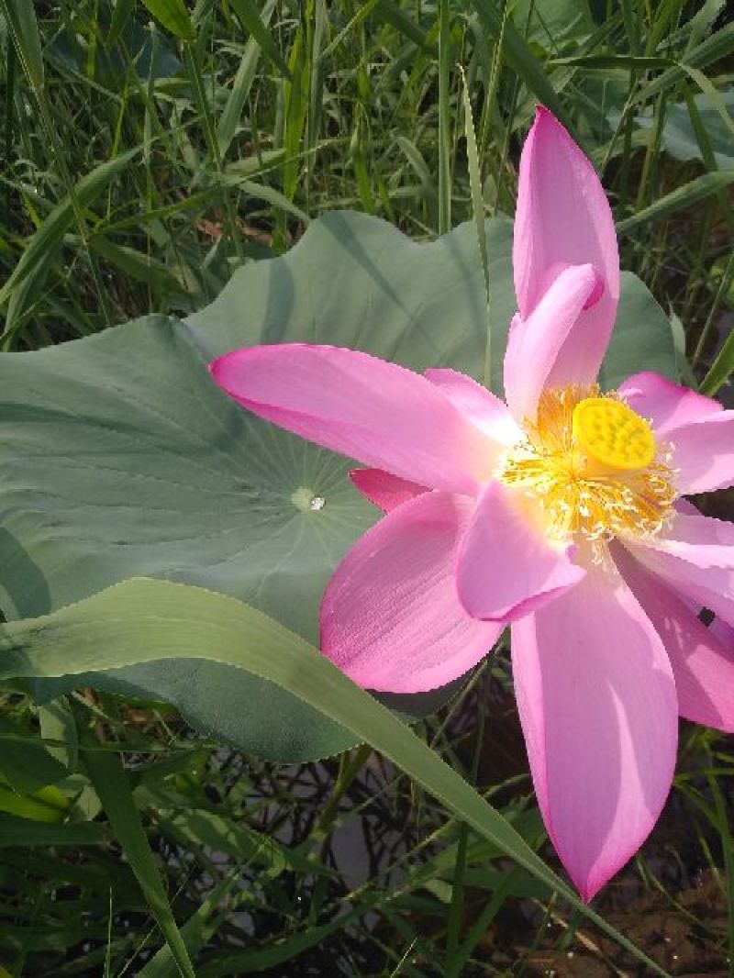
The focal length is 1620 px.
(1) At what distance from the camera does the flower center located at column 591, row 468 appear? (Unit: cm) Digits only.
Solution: 47.8
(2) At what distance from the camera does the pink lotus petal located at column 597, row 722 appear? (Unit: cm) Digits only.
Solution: 44.1
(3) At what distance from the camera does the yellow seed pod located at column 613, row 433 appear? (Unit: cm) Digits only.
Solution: 47.1
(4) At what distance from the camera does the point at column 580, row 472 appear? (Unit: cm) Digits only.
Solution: 48.0
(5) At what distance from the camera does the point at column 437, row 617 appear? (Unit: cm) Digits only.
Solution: 45.4
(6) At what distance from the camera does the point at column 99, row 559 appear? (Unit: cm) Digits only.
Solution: 48.0
